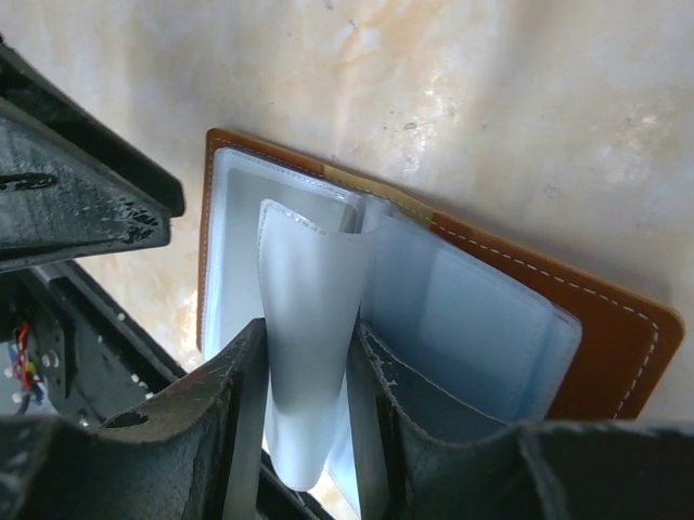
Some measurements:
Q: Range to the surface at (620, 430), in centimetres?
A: around 3.4 centimetres
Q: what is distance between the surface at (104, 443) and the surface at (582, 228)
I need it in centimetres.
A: around 10.6 centimetres
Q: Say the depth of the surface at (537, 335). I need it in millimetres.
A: around 114 millimetres
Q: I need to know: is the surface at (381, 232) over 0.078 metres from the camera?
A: yes
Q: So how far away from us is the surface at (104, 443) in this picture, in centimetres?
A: around 3.8 centimetres
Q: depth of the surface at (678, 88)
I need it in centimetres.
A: around 9.5 centimetres
